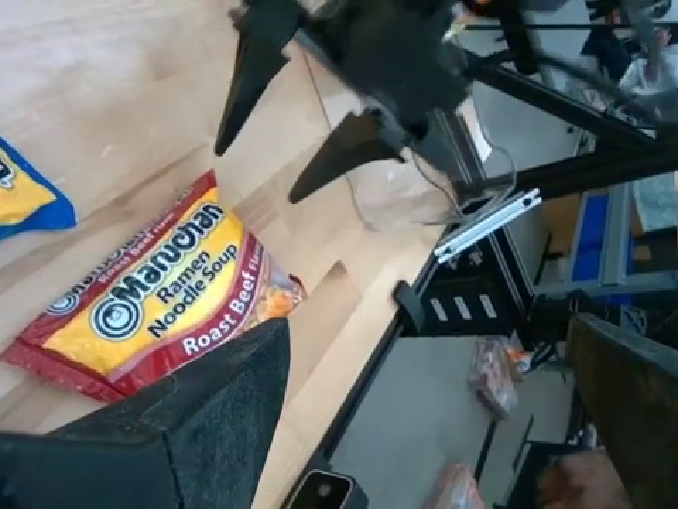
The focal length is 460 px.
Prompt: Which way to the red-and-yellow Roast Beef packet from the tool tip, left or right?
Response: left

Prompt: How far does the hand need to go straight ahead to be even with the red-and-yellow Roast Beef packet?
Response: ~11.9 cm

